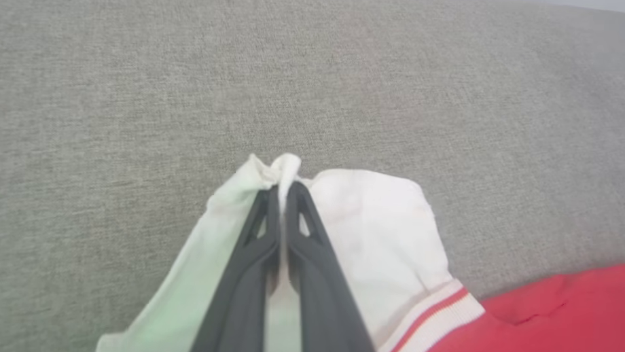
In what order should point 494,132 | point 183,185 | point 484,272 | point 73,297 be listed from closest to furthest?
point 73,297, point 183,185, point 484,272, point 494,132

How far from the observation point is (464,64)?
26.3 centimetres

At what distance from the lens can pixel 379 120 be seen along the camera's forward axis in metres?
0.21

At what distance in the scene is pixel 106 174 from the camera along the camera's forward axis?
155 millimetres

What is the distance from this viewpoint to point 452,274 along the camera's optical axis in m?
0.18

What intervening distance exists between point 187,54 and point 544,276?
0.25 meters

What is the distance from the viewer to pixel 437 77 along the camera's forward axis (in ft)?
0.81

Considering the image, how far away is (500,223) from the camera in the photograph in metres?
0.21

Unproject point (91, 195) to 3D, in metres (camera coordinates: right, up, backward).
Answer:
(-0.103, -0.009, -0.150)

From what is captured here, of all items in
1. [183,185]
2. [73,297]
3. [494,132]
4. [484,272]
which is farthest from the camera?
[494,132]

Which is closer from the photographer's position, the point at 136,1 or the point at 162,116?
the point at 162,116

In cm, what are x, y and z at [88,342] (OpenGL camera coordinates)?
(-8.9, -6.7, -12.9)

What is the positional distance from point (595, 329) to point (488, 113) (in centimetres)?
15.0

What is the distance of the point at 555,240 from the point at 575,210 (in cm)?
3.4

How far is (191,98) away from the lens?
0.604 feet

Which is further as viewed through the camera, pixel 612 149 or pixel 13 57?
pixel 612 149

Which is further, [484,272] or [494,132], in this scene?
[494,132]

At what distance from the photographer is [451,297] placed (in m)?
0.18

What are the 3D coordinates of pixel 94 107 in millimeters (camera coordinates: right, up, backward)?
(-114, 36, -167)

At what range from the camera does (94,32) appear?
0.19 metres

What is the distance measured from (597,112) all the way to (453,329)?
0.25 metres

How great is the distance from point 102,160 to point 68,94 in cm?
4.4

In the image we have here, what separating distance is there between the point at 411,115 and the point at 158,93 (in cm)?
15.7
